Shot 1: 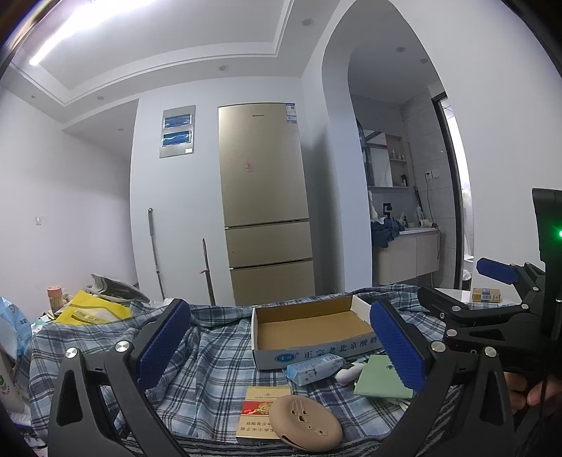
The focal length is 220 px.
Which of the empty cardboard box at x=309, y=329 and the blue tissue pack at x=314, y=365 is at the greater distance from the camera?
The empty cardboard box is farther.
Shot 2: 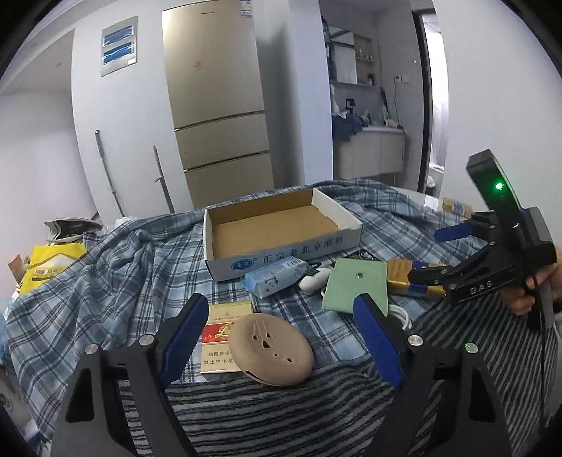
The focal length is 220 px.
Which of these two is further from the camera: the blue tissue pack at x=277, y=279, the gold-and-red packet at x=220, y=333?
The more distant is the blue tissue pack.
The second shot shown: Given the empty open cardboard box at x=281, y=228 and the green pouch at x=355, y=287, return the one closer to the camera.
The nearer one is the green pouch.
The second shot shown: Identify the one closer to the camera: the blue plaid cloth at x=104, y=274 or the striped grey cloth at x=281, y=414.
I'd say the striped grey cloth.
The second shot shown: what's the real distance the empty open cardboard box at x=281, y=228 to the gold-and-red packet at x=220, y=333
approx 0.25 m
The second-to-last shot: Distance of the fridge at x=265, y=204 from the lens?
Estimated at 1.30 m.
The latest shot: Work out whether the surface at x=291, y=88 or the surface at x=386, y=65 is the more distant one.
The more distant is the surface at x=386, y=65.
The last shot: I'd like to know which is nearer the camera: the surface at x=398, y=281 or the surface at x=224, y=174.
The surface at x=398, y=281.
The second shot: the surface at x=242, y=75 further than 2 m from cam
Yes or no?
no
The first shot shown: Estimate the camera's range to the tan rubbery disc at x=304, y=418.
About 0.16 m.
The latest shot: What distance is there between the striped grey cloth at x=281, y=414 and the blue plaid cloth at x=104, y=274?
Roughly 0.38 m in a straight line.
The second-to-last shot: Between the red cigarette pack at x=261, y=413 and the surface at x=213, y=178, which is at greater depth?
The surface at x=213, y=178, by depth.
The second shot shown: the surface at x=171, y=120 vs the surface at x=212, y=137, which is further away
The surface at x=171, y=120, I'd say.
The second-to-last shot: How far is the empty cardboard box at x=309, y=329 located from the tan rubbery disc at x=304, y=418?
My estimate is 0.26 m.
